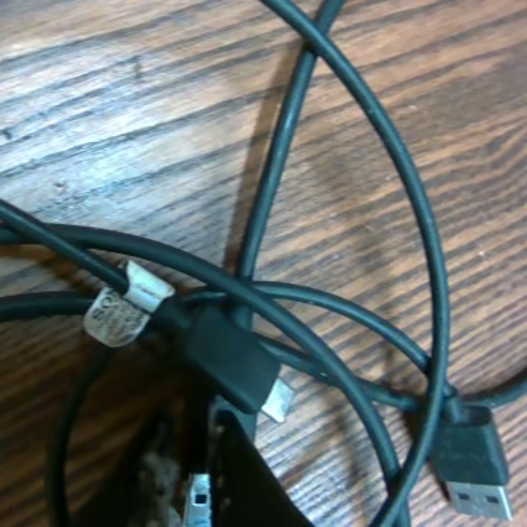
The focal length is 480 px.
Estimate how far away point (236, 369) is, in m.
0.087
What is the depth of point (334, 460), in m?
0.112
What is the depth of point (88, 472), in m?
0.099
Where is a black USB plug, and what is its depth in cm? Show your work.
Pixel: (467, 454)
Opposite edges: (439, 478), (504, 458)
Size in pixels = √((504 - 439)² + (478 - 458)²) = 68 px
Actual size ≈ 1.5 cm
Depth = focal length × actual size / size in pixels = 480 × 1.5 / 68 = 10.6 cm
